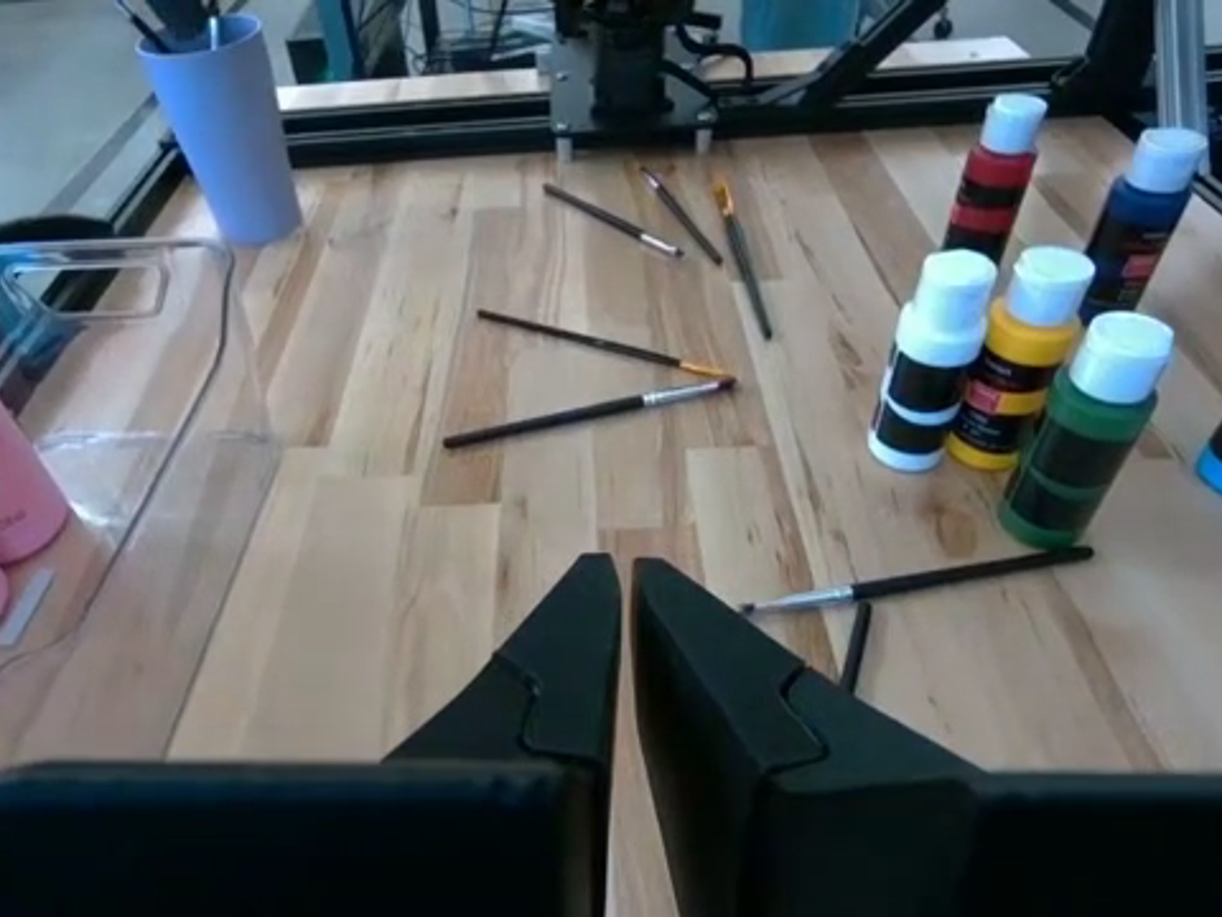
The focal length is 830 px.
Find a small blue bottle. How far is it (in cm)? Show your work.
Pixel: (1149, 194)
Edges: (1103, 210), (1167, 242)
Apparent size = sqrt((1167 - 1103)**2 + (242 - 210)**2) = 72 px
Real size ~ 3.4 cm
Distance from the camera = focal length * real size / apparent size = 830 * 3.4 / 72 = 39.2 cm
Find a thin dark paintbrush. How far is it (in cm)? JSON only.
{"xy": [658, 357], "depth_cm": 44.7}
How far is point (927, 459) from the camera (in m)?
0.37
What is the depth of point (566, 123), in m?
0.63
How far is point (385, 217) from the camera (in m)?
0.59
